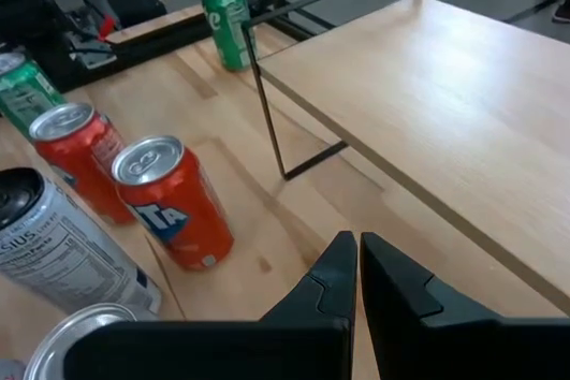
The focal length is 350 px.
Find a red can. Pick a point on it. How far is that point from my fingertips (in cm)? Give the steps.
Where the fingertips would meet: at (365, 250), depth: about 10.9 cm
Red can: at (78, 141), depth: about 29.2 cm
Ahead = object depth - fingertip depth = 29.2 - 10.9 = 18.3 cm
Right of the fingertips: about -22.3 cm
Down from the fingertips: about -6.0 cm
Total distance = sqrt(ahead^2 + right^2 + down^2) = sqrt(18.3^2 + (-22.3)^2 + (-6.0)^2) = 29.5 cm
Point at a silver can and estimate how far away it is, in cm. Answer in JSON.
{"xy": [102, 315], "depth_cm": 16.6}
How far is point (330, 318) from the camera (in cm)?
5.9
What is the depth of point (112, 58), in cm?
51.5
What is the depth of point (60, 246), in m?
0.208
